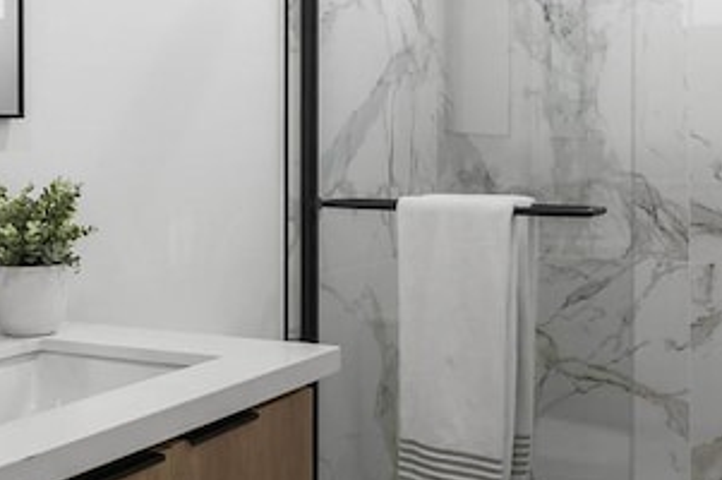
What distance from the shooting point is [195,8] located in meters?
2.21

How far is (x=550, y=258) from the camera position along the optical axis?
7.60ft

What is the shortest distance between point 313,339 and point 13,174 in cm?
103

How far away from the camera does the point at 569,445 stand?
2342mm

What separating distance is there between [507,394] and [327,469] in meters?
0.55

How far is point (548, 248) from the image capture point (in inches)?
91.1

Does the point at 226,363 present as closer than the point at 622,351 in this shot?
Yes

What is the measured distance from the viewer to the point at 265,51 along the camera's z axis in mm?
2498

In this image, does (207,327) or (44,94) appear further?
(207,327)

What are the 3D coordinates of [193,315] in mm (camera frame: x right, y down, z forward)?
(-344, 153, 2261)

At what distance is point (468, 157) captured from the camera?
2.35m

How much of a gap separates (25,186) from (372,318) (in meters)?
0.96

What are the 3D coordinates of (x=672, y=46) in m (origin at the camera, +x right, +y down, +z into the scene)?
(0.63, -0.39, 2.24)

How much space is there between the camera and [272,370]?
142cm

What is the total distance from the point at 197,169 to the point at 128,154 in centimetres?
24

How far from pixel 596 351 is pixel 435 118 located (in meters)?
0.59

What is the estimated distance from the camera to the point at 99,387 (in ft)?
5.18

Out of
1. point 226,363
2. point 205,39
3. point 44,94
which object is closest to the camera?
point 226,363

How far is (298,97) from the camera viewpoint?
2.60 meters

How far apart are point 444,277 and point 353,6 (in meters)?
0.68

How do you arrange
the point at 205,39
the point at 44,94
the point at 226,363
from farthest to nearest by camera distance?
1. the point at 205,39
2. the point at 44,94
3. the point at 226,363

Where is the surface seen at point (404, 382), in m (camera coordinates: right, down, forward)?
(0.09, 0.30, 2.38)

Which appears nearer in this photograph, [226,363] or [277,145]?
[226,363]
